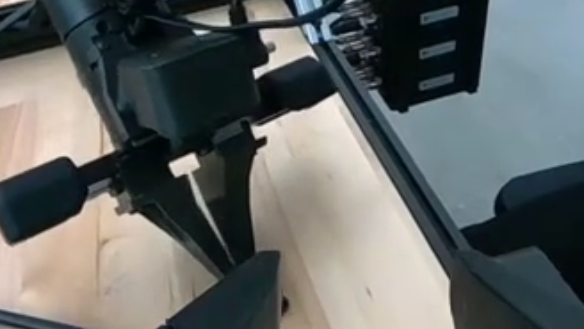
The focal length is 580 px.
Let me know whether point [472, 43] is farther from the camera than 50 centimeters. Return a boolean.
true
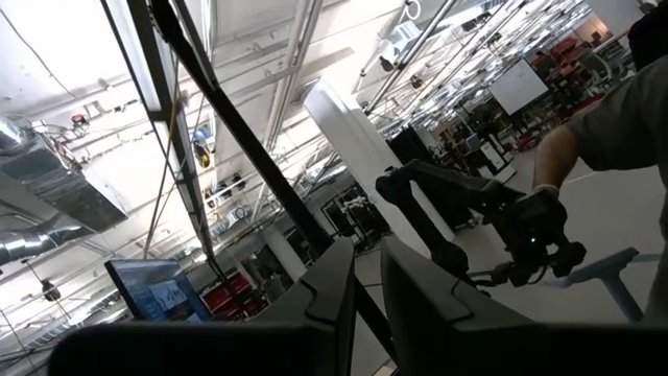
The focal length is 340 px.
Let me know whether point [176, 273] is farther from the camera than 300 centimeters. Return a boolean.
false
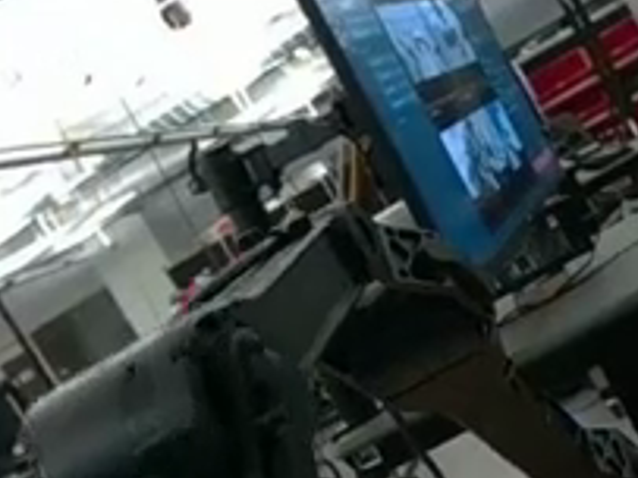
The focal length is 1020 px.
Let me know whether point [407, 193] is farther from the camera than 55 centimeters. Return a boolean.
true
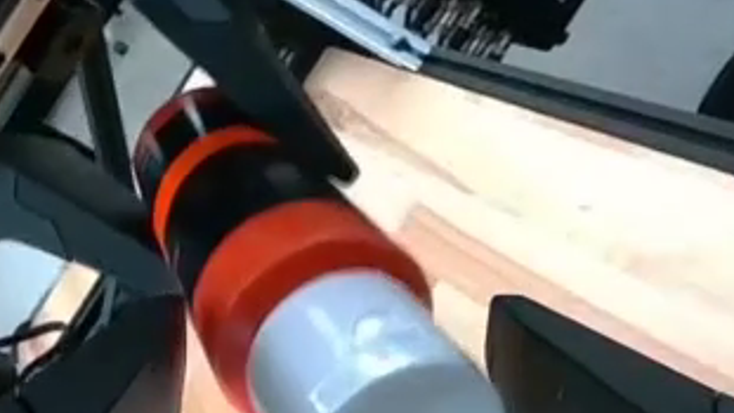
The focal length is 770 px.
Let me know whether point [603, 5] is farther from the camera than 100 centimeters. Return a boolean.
true
